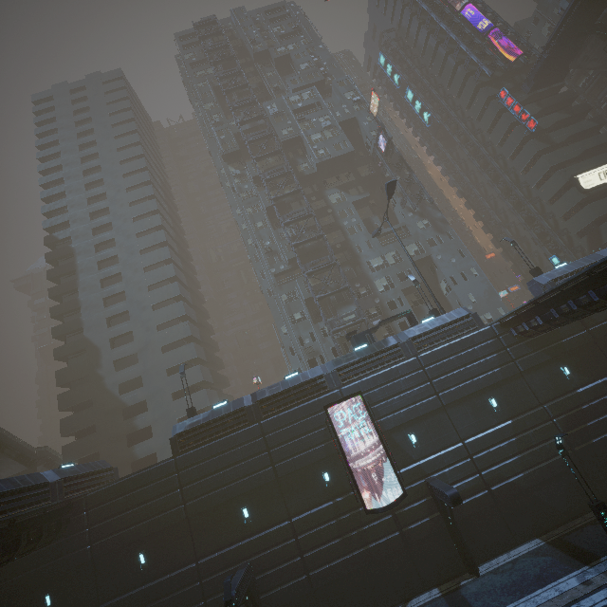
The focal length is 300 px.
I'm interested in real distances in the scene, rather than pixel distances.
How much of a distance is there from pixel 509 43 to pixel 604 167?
24.5 m

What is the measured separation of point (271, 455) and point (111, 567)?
11.4 m

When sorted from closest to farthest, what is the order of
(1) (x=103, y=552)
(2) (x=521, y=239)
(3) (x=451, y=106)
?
1. (1) (x=103, y=552)
2. (2) (x=521, y=239)
3. (3) (x=451, y=106)

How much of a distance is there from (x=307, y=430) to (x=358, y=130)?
1779 inches

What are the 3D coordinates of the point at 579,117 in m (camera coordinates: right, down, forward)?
(41.16, -27.75, 45.19)

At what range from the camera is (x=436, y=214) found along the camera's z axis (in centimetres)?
4244

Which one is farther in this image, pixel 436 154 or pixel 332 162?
pixel 436 154

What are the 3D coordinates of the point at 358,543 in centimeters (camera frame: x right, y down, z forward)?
(328, 1422, 1795)

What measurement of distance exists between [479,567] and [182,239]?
55177 millimetres

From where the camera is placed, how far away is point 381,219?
48.0 metres

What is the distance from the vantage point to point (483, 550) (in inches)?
697

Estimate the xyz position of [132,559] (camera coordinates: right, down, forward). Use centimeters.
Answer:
(-1042, 1555, 1847)

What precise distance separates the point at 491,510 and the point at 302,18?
81.7m

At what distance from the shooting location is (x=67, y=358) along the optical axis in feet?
125

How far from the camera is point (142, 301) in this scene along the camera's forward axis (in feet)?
131

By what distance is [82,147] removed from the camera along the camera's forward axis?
51.5 metres

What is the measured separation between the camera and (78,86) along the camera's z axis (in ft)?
185

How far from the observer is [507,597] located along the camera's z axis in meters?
14.5

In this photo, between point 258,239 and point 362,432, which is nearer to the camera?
point 362,432

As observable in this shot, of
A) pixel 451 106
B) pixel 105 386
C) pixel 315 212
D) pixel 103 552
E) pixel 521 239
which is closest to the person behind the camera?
pixel 103 552

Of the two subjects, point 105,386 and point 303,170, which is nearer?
point 105,386

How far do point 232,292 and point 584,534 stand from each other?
228ft

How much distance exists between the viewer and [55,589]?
18141 millimetres
